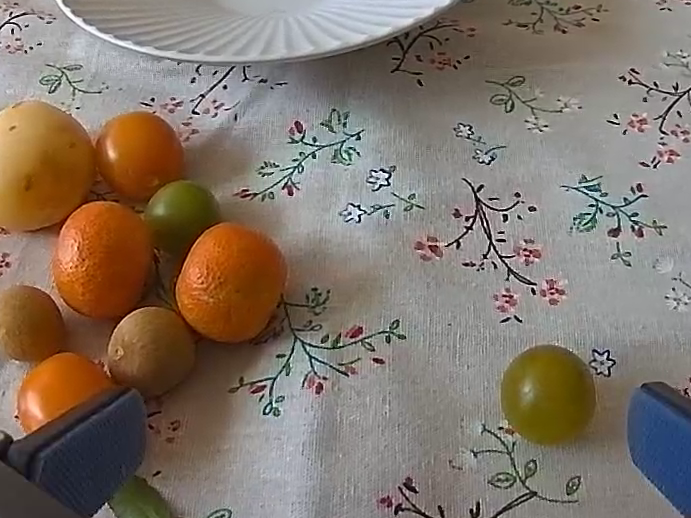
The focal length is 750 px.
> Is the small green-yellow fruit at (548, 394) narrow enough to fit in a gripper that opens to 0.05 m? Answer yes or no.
yes
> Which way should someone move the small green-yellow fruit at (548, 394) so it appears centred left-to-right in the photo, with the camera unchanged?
left
